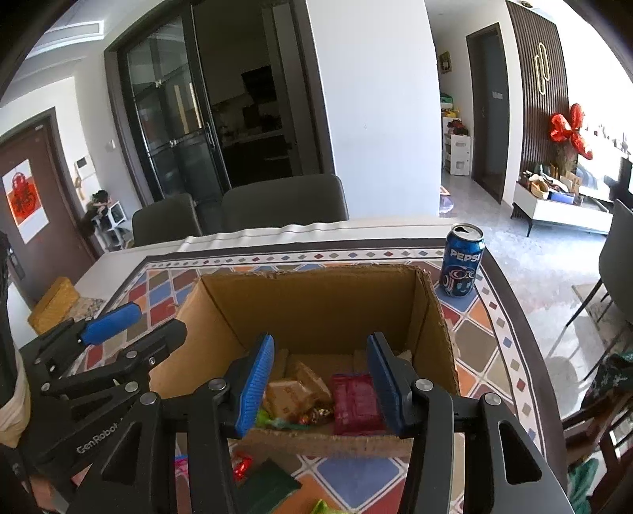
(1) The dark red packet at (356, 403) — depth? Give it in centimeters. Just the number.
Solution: 23.1
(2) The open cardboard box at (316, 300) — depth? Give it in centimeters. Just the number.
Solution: 24.6
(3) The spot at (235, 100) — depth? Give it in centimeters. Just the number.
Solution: 268.9
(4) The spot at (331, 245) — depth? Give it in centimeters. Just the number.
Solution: 53.6
